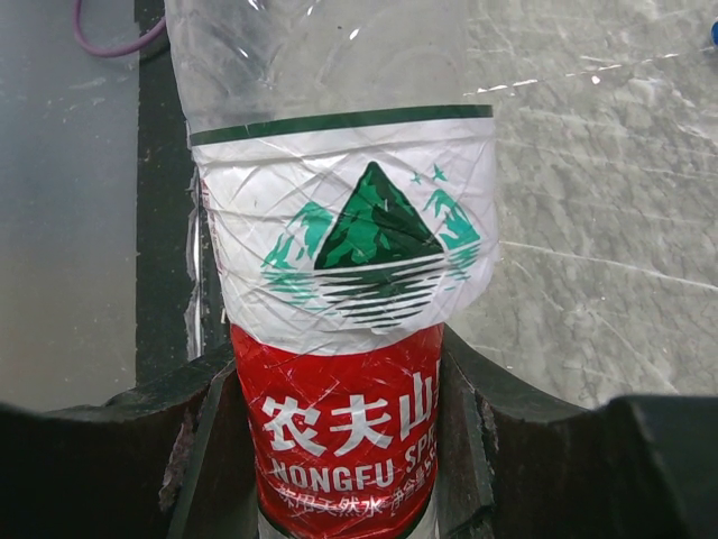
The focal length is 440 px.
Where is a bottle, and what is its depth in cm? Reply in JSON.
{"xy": [342, 156], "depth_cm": 6.7}
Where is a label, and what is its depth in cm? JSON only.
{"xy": [352, 221], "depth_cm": 6.9}
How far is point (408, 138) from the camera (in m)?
0.069
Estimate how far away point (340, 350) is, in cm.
7.6
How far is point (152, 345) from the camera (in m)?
0.330
